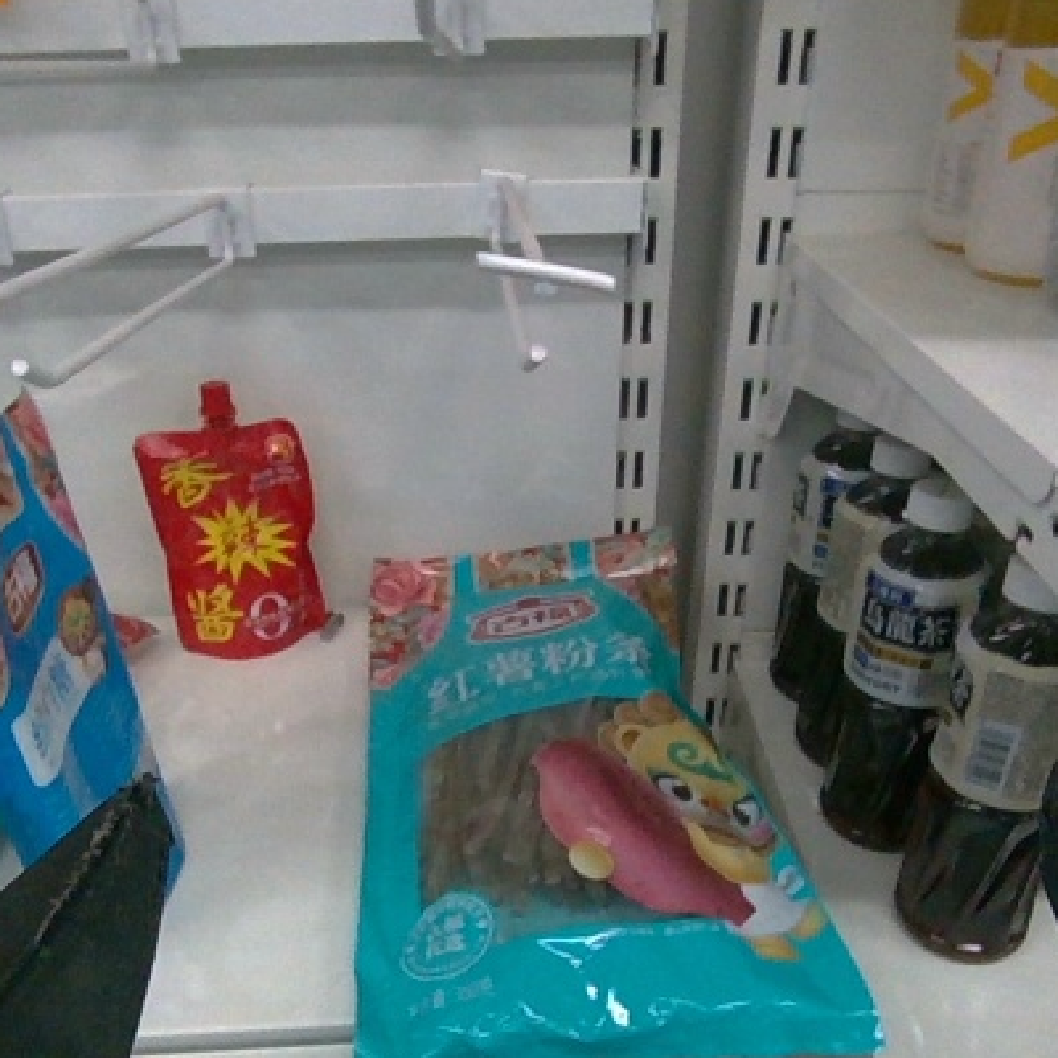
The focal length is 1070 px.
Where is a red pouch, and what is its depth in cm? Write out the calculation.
Location: (228, 485)
Edges: (160, 536), (314, 499)
Span in the image = sqrt((314 - 160)^2 + (536 - 499)^2) = 158 px
Actual span: about 9.5 cm
Depth = focal length * actual span / span in the image = 1070 * 9.5 / 158 = 64.3 cm
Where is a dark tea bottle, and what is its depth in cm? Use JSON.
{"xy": [1027, 662], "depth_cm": 44.9}
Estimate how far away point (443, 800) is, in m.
0.518
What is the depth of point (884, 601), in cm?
53.1
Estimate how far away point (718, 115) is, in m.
0.616
